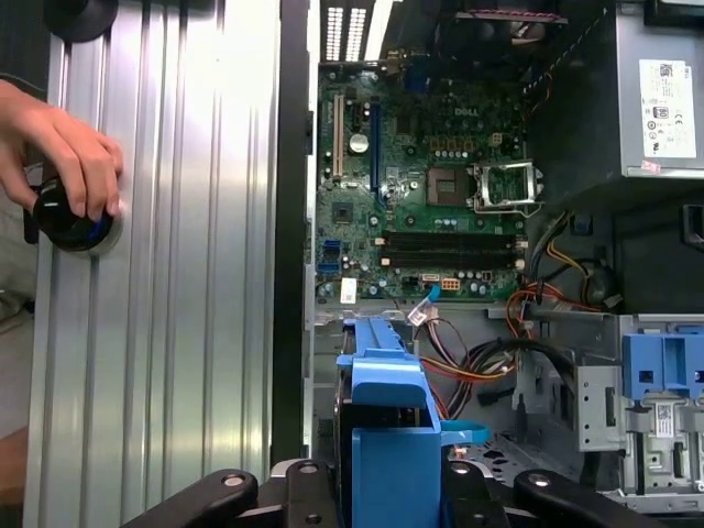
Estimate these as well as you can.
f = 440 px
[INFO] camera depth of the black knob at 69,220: 0.401 metres
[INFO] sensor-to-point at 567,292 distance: 0.471 metres
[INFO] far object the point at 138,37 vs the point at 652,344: The point at 138,37
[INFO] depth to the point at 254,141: 0.470 metres
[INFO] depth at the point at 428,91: 0.469 metres
